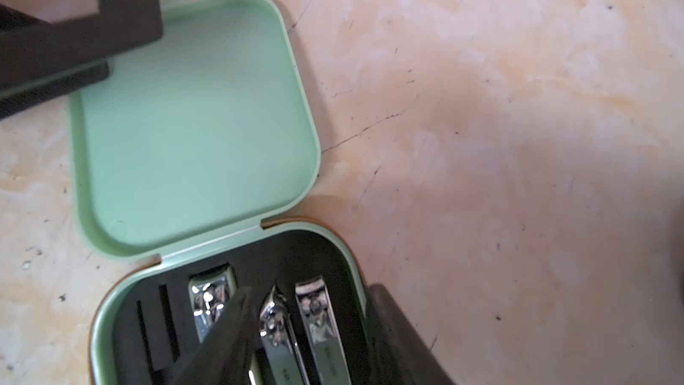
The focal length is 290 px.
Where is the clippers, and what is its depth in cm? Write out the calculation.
Position in the image: (313, 322)
Endpoints: (311, 348), (341, 340)
Span in the image = √((341 - 311)² + (348 - 340)²) = 31 px
Physical span ≈ 1.3 cm
Distance from the camera = focal length × physical span / span in the image = 290 × 1.3 / 31 = 12.2 cm
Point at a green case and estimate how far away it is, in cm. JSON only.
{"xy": [196, 119], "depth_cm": 14.2}
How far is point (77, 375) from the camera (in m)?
0.12
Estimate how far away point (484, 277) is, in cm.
13.5
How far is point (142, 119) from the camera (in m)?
0.14
